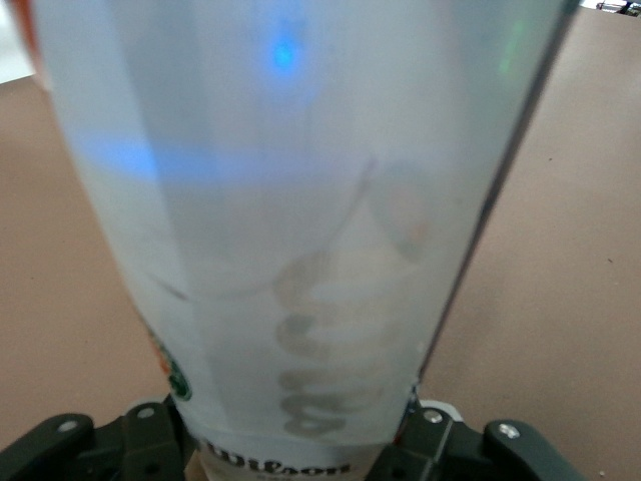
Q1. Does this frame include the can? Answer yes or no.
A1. Yes

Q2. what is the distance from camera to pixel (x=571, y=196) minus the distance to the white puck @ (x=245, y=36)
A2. Can't see any white puck

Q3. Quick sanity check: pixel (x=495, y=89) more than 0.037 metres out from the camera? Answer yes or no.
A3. Yes

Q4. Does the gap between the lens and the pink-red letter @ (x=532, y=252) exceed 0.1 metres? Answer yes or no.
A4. Can't see any pink-red letter

